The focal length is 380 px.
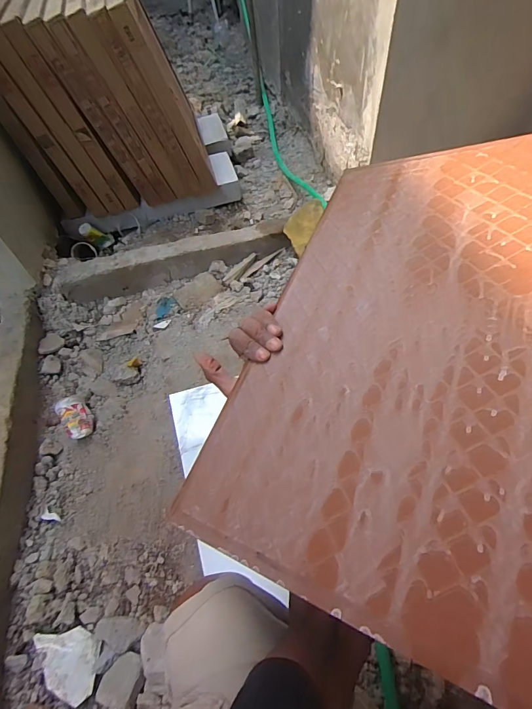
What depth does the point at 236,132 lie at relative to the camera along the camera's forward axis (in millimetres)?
1582

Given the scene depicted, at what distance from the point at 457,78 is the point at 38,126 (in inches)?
39.83

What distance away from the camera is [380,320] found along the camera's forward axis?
0.362 meters

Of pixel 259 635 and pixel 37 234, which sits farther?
pixel 37 234

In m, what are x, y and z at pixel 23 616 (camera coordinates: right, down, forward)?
(-0.421, 0.455, 0.663)

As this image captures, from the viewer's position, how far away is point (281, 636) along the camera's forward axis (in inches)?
13.86

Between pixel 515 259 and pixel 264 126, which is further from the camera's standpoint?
pixel 264 126

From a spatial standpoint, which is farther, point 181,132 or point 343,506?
point 181,132

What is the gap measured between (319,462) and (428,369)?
0.382 ft

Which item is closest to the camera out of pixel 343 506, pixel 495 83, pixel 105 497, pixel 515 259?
pixel 343 506

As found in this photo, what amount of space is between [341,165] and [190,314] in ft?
2.141

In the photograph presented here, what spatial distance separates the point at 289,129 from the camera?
4.982 feet

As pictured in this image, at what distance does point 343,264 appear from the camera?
426 mm

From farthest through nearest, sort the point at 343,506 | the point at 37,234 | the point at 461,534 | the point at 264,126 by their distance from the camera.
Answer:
the point at 264,126 > the point at 37,234 > the point at 343,506 > the point at 461,534

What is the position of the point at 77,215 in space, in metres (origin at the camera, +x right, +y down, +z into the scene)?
(-0.593, -0.438, 1.203)

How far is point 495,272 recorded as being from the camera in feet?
1.098

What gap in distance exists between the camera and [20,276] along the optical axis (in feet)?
3.117

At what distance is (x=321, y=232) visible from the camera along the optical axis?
47.1cm

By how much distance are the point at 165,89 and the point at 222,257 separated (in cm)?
43.8

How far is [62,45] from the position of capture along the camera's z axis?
861 millimetres

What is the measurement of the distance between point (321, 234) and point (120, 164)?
2.912ft

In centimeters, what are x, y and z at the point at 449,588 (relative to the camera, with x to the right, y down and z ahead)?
(10.8, 13.8, 22.5)
